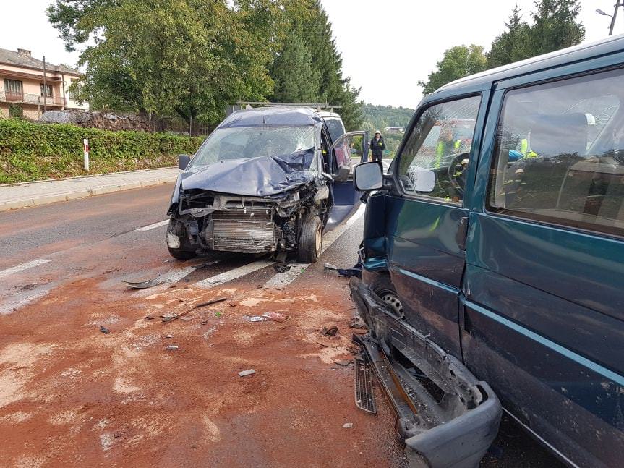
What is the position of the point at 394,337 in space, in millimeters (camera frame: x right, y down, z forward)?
(589, 738, 3301)

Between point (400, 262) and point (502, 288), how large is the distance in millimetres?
1095

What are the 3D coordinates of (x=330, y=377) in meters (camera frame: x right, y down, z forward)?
(0.14, 1.10, 3.54)

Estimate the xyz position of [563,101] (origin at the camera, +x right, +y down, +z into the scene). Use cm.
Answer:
(114, -60, 210)

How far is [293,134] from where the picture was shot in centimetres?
755

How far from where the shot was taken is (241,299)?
5.27 meters

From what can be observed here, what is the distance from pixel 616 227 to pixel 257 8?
29.7 meters

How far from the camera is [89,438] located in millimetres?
2791

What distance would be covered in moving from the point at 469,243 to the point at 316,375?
5.61 ft

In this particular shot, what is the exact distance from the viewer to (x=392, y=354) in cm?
347

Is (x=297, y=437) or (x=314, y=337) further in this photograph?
(x=314, y=337)

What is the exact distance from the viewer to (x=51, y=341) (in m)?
4.13

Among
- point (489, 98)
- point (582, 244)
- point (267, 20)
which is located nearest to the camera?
point (582, 244)

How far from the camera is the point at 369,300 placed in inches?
144

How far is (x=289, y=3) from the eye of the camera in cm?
2844

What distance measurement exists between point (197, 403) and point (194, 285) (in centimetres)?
275

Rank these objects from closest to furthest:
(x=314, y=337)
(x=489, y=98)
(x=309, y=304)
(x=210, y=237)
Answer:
(x=489, y=98), (x=314, y=337), (x=309, y=304), (x=210, y=237)

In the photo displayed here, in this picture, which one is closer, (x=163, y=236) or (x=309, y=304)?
(x=309, y=304)

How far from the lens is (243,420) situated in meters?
2.99

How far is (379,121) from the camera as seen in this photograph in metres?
31.4

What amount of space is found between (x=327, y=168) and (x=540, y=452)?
18.7 ft

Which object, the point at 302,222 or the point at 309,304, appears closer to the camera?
the point at 309,304

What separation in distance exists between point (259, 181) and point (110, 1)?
30.2 metres
